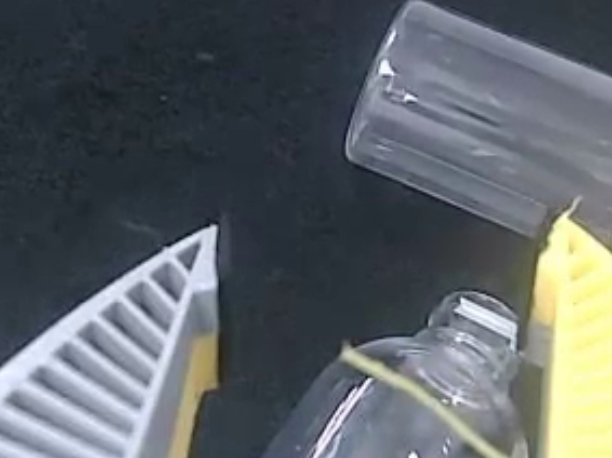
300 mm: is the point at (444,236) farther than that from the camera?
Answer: no
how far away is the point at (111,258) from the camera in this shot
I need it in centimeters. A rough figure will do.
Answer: It's about 23 cm away.
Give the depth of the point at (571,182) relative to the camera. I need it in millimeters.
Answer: Roughly 225 mm from the viewpoint.
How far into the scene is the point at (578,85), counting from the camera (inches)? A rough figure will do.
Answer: Its depth is about 9 in.
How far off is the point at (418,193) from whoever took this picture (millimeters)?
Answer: Roughly 250 mm from the viewpoint.
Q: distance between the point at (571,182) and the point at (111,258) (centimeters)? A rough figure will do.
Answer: They're about 11 cm apart.
